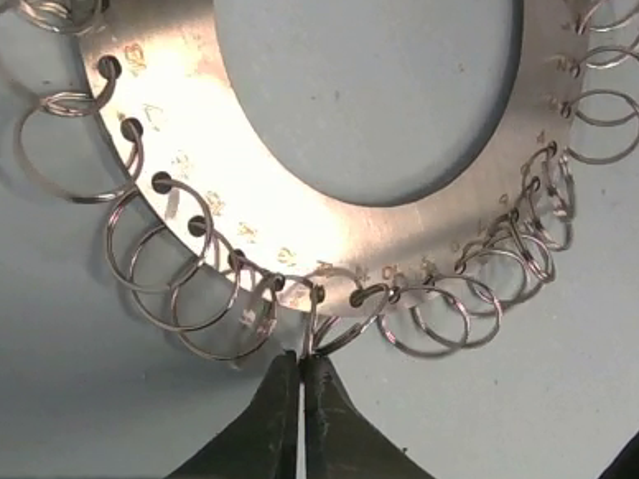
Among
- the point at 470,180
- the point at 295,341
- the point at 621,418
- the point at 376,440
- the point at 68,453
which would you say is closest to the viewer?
the point at 376,440

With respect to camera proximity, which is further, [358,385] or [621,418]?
[621,418]

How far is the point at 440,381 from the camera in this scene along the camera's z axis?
7.11 inches

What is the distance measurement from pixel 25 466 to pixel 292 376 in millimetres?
56

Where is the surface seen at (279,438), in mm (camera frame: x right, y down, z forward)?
(-6, 30, 95)

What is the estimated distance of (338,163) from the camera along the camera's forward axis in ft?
0.498

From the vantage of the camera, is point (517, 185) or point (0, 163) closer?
point (0, 163)

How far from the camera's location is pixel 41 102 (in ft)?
0.384

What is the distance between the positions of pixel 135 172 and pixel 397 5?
0.240 ft

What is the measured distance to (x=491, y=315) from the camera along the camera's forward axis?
0.187 m

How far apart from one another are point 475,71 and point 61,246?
4.34 inches

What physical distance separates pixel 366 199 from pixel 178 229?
4.8 centimetres

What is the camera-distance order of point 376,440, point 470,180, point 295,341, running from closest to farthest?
1. point 376,440
2. point 295,341
3. point 470,180

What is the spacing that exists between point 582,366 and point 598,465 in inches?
1.81

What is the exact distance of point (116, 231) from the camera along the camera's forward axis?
0.127 m

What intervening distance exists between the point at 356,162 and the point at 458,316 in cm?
5.6

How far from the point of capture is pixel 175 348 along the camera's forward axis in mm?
137

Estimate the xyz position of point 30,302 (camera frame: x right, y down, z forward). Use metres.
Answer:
(-0.055, 0.012, 0.120)

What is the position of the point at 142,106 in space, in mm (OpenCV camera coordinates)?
(-34, -25, 125)

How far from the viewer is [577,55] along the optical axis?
18.6 centimetres

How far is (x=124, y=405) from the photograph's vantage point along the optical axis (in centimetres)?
13.3

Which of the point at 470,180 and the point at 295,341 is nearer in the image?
the point at 295,341

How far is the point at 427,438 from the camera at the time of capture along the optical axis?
182 millimetres
